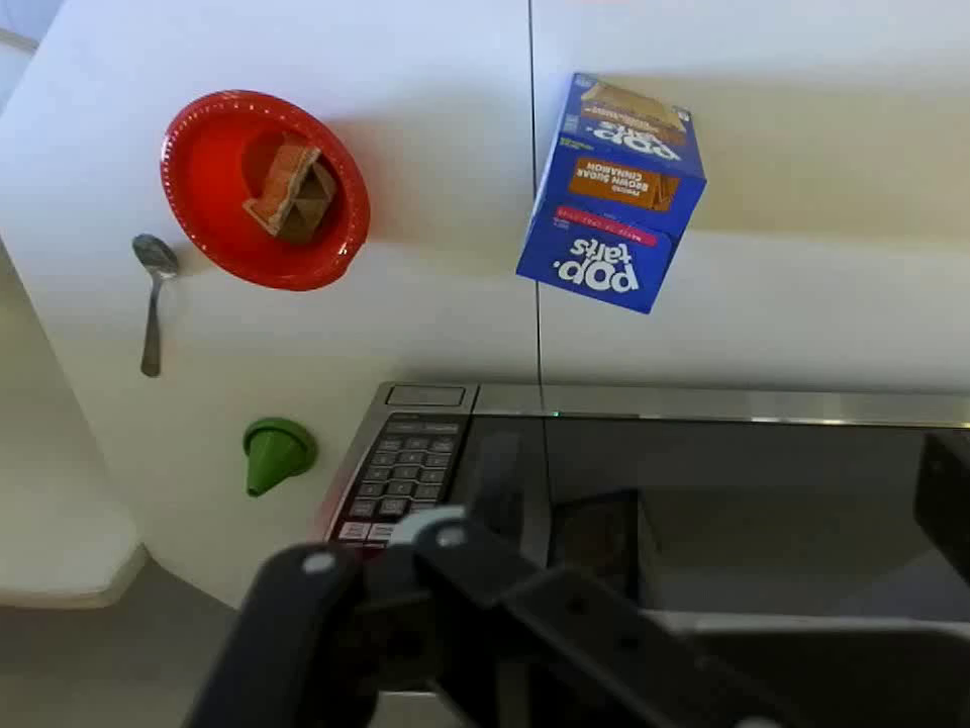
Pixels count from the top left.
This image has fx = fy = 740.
**Question:** Depth estimate for the glossy round red-orange bowl, please. (in centimeters) A rough figure will do. Leave out the unit.
**Answer:** 56

**Question:** How far should the jaws open to grab the upright blue-and-white cardboard carton in centimeters? A rough figure will do. Leave out the unit.
**Answer:** 9

**Question:** Camera distance of the upright blue-and-white cardboard carton in centimeters? A rough figure will do. Leave out the unit.
**Answer:** 43

